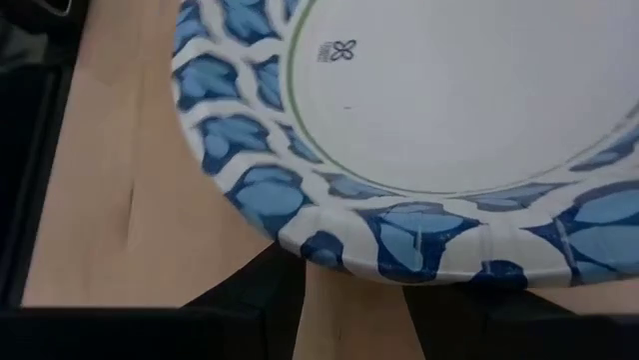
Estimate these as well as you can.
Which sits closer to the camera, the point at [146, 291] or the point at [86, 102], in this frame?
the point at [146, 291]

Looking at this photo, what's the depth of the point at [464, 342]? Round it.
6 centimeters

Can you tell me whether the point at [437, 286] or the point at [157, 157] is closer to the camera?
the point at [437, 286]

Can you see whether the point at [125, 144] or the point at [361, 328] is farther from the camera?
the point at [125, 144]

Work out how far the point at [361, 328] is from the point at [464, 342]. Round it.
5 centimeters

